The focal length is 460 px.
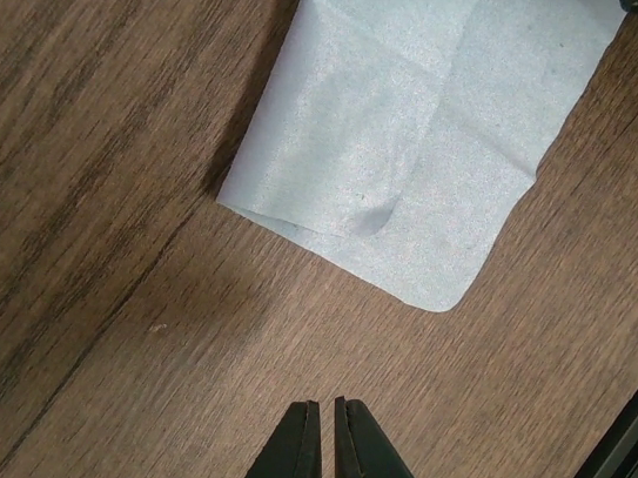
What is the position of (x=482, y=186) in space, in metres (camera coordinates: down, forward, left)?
(-0.016, 0.136, -0.048)

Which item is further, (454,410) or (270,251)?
(454,410)

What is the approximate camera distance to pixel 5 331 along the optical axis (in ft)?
0.349

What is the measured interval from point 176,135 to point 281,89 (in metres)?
0.028

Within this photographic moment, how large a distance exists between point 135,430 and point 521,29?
0.153 m

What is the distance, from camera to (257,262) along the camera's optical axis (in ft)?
0.398

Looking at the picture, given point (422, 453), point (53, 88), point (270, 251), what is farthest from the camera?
point (422, 453)

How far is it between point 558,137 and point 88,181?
0.438ft

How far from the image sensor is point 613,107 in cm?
14.7

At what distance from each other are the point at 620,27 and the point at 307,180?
4.34 inches

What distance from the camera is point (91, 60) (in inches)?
4.03

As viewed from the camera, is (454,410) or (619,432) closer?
(454,410)

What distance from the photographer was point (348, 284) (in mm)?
130

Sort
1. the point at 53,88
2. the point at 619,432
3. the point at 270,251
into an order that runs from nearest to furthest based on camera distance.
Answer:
the point at 53,88
the point at 270,251
the point at 619,432

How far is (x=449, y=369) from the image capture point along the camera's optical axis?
0.146 m

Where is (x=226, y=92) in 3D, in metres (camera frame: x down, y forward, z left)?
(-0.035, 0.112, 0.022)

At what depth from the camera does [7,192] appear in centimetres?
10.2

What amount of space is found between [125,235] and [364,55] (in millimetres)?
75

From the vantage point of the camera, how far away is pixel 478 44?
5.05 inches

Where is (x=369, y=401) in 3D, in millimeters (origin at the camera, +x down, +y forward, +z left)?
(50, 139, -16)

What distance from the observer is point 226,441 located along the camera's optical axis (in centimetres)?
12.8

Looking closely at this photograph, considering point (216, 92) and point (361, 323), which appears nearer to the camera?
point (216, 92)

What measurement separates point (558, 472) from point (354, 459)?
15.0cm
